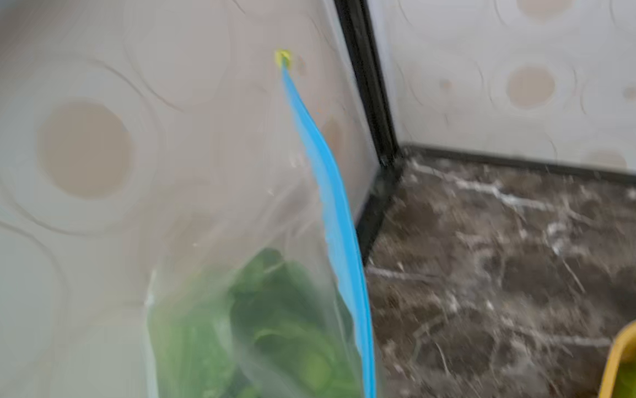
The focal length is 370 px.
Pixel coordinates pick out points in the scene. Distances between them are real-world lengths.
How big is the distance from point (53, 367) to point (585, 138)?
0.609 metres

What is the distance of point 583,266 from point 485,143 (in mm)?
228

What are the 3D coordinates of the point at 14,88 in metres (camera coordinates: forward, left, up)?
(0.233, 0.162, 0.054)

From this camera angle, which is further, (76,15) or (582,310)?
(582,310)

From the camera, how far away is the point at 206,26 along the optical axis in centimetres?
33.4

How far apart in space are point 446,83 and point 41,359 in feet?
1.674

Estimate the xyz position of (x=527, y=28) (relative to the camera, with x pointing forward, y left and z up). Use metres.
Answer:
(0.419, -0.239, 0.179)

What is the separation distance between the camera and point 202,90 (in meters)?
0.338

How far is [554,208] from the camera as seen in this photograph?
46.0 centimetres

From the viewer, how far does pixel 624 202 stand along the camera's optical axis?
43.1 cm

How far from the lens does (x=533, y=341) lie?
1.242ft

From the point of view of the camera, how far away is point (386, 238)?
529mm

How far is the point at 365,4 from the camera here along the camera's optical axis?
478 mm

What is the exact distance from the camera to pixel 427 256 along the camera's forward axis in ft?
1.602

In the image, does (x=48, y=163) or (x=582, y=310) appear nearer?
(x=48, y=163)

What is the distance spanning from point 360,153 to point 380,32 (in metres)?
0.167

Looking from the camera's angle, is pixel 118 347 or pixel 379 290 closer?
pixel 118 347

